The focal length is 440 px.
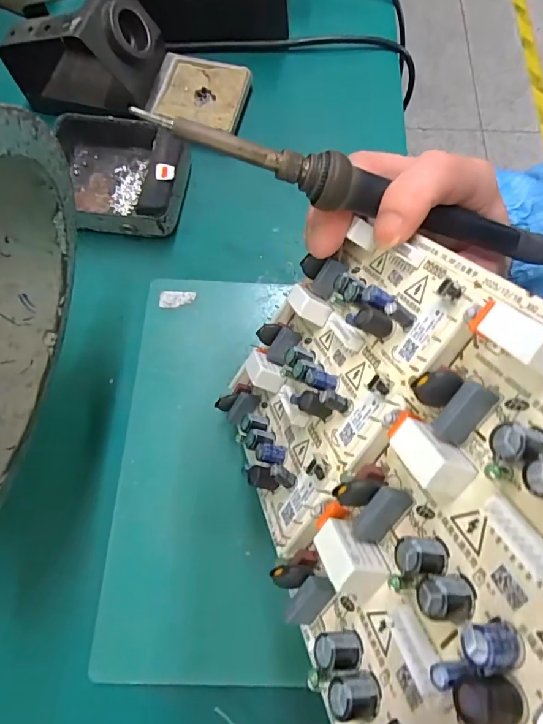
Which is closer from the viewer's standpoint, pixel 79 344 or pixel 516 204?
pixel 516 204

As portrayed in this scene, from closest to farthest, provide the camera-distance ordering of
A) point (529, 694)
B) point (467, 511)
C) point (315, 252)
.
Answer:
point (529, 694), point (467, 511), point (315, 252)

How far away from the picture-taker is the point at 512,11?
134.2 centimetres

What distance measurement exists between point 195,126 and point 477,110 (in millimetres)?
1368

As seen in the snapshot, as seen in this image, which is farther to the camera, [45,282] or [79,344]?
[79,344]

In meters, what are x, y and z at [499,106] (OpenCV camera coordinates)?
(0.667, -0.749, 1.179)

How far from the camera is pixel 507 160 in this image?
118.4 cm

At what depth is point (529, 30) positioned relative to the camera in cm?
125.8

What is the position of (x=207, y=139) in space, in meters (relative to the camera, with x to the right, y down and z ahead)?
(-0.024, -0.086, 0.162)

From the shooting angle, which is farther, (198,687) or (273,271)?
(273,271)

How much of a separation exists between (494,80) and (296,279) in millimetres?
1391

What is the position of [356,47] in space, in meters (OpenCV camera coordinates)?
(0.073, -0.270, 0.347)

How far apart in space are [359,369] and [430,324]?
0.037 meters

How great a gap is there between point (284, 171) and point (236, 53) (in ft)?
0.874

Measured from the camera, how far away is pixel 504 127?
1.171 metres

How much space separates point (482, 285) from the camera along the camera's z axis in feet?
0.460

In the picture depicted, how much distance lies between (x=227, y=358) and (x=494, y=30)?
5.608 ft

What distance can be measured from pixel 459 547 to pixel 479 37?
1.747m

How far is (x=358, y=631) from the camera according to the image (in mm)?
142

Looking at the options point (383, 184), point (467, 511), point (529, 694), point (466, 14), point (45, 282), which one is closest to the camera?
point (529, 694)

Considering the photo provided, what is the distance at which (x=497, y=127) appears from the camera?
117.2 cm

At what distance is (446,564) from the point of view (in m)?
0.124

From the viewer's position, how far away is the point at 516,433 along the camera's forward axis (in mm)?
107
